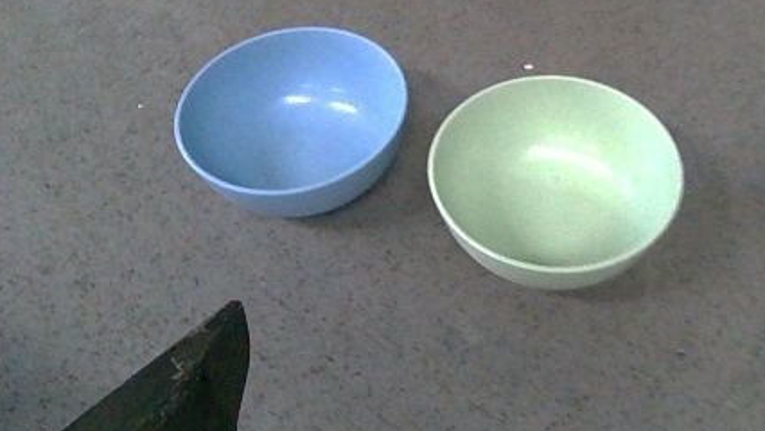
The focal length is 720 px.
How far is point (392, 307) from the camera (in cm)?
38.9
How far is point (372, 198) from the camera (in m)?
0.440
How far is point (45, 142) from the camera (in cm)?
47.7
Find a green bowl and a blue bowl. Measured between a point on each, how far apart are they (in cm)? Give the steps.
Green bowl: pixel (553, 171), depth: about 43.8 cm
Blue bowl: pixel (291, 121), depth: about 46.4 cm
Difference in the image plane: about 17.0 cm
Depth difference = 46.4 - 43.8 = 2.6 cm
Straight-line distance = sqrt(difference in the image plane^2 + depth difference^2) = sqrt(17.0^2 + 2.6^2) = 17.2 cm
